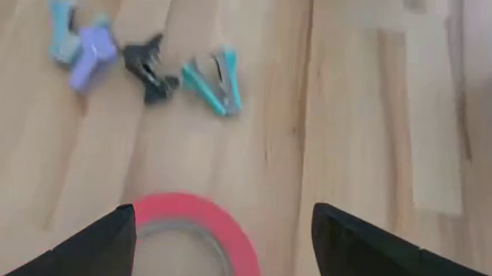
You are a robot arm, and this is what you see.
Trimming the image from the top edge downward, which of the tape seen at (169, 205) or the teal staple remover seen at (219, 93) stays visible longer?
Answer: The tape.
Would it be wrong to say the tape seen at (169, 205) is in the left half of the picture?
Answer: No.
